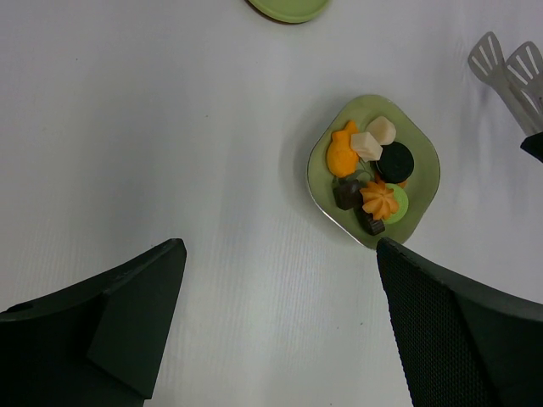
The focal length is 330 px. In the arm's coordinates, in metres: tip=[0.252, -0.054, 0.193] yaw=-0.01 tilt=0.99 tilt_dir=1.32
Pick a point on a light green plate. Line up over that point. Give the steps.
Light green plate: at (362, 109)
Going straight down, the gripper lands at: (217, 238)
Gap right in the picture: about 0.146 m
Gap up in the picture: about 0.133 m
Picture right, in the arm's axes = (cos(yaw), sin(yaw)) = (cos(-0.01), sin(-0.01)) = (1.000, -0.010)
Picture up, in the arm's axes = (-sin(yaw), cos(yaw)) = (0.010, 1.000)
Move = gap right * picture right + gap up * picture up = 0.146 * (1.000, -0.010) + 0.133 * (0.010, 1.000) = (0.147, 0.132) m
New position = tip + move = (0.252, -0.054) + (0.147, 0.132) = (0.399, 0.078) m
Distance to move = sqrt(0.147^2 + 0.132^2) = 0.198 m
Lined up before the move (within 0.02 m)? 0.198 >= 0.02, so no
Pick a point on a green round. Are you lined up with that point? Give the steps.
Green round: at (400, 197)
Going straight down, the gripper lands at: (217, 238)
Gap right in the picture: about 0.195 m
Gap up in the picture: about 0.044 m
Picture right, in the arm's axes = (cos(yaw), sin(yaw)) = (cos(-0.01), sin(-0.01)) = (1.000, -0.010)
Picture up, in the arm's axes = (-sin(yaw), cos(yaw)) = (0.010, 1.000)
Move = gap right * picture right + gap up * picture up = 0.195 * (1.000, -0.010) + 0.044 * (0.010, 1.000) = (0.195, 0.042) m
New position = tip + move = (0.252, -0.054) + (0.195, 0.042) = (0.447, -0.012) m
Distance to move = sqrt(0.195^2 + 0.042^2) = 0.199 m
Lined up (within 0.02 m)? 0.199 >= 0.02, so no
